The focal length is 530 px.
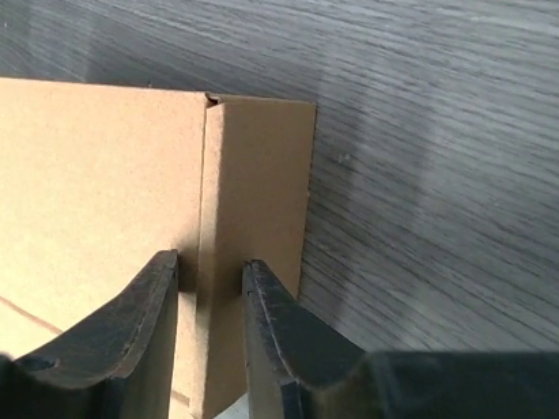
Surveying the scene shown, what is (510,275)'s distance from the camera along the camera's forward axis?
0.135 meters

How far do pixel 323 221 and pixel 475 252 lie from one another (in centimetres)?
5.0

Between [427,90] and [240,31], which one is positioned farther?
[240,31]

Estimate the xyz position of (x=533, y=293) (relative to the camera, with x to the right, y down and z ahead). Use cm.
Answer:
(5.9, 1.9, 13.1)

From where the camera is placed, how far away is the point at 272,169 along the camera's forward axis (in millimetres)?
155

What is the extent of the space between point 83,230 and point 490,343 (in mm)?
122

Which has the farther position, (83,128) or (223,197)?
(83,128)

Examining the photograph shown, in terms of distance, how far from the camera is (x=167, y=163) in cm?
14.1

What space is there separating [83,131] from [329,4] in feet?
0.279

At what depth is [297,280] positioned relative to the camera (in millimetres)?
183

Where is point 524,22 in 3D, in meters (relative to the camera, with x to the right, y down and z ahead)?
(0.055, -0.042, 0.126)

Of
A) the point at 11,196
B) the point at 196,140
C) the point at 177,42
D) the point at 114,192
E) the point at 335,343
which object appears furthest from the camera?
the point at 177,42

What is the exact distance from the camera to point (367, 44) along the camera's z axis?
6.15 inches

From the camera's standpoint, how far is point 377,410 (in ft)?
0.121

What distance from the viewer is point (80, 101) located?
0.518 ft

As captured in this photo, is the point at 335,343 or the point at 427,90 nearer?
the point at 335,343

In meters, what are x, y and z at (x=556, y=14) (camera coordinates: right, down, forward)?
(0.060, -0.042, 0.121)

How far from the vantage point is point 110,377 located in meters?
0.061

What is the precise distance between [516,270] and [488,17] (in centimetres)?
6.1

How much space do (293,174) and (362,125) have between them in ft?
0.083

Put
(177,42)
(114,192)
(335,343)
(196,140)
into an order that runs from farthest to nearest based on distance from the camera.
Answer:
1. (177,42)
2. (114,192)
3. (196,140)
4. (335,343)

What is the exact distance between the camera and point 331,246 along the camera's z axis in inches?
6.85

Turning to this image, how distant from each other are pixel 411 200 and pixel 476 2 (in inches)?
2.06
